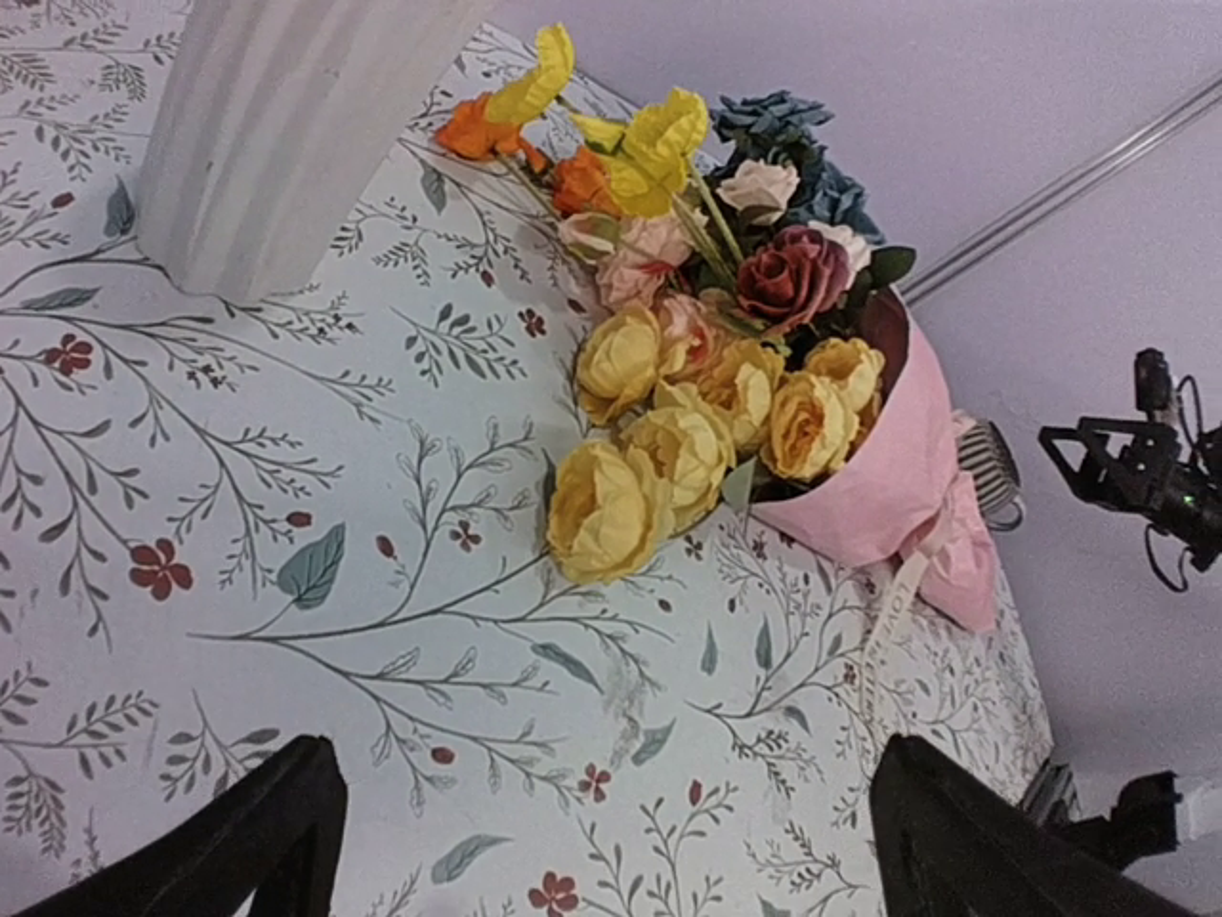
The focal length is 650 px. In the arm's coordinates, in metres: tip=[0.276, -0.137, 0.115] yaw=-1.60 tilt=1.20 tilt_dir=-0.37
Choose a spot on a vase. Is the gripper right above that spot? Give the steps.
Vase: pixel (291, 96)
Where the gripper would land: (358, 798)
Error right in the image: about -0.094 m
Error up in the image: about 0.144 m
Image right, in the arm's axes = (cos(yaw), sin(yaw)) = (cos(-1.60), sin(-1.60)) = (-0.029, -1.000)
Image up, in the arm's axes = (-sin(yaw), cos(yaw)) = (1.000, -0.029)
Move = error right * image right + error up * image up = -0.094 * (-0.029, -1.000) + 0.144 * (1.000, -0.029) = (0.147, 0.090) m
Goal = tip + move = (0.276, -0.137) + (0.147, 0.090) = (0.423, -0.047) m
Distance to move = sqrt(0.147^2 + 0.090^2) = 0.172 m
Lined up (within 0.02 m)? 0.172 >= 0.02, so no
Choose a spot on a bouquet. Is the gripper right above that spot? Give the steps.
Bouquet: pixel (732, 373)
Where the gripper would land: (358, 798)
Error right in the image: about 0.127 m
Error up in the image: about 0.201 m
Image right, in the arm's axes = (cos(yaw), sin(yaw)) = (cos(-1.60), sin(-1.60)) = (-0.029, -1.000)
Image up, in the arm's axes = (-sin(yaw), cos(yaw)) = (1.000, -0.029)
Move = error right * image right + error up * image up = 0.127 * (-0.029, -1.000) + 0.201 * (1.000, -0.029) = (0.197, -0.133) m
Goal = tip + move = (0.276, -0.137) + (0.197, -0.133) = (0.473, -0.270) m
Distance to move = sqrt(0.197^2 + (-0.133)^2) = 0.238 m
Lined up (within 0.02 m)? 0.238 >= 0.02, so no
